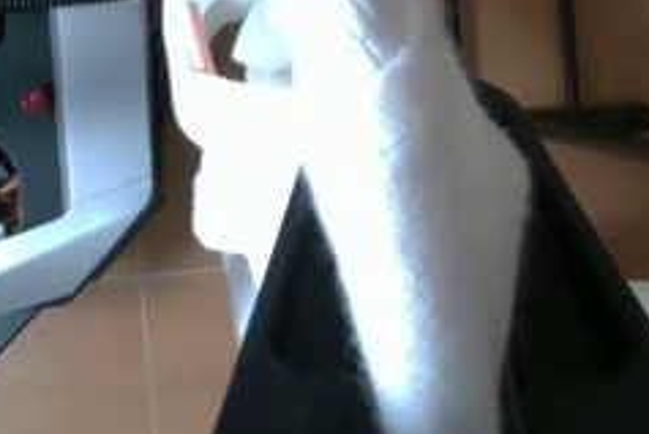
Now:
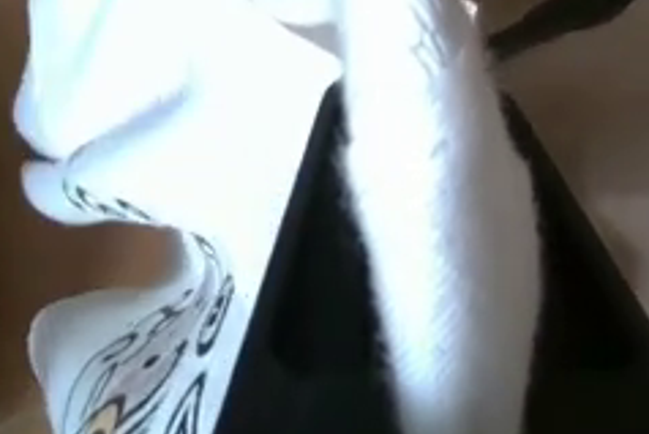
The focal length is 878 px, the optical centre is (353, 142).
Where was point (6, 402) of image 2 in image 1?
[161, 259]
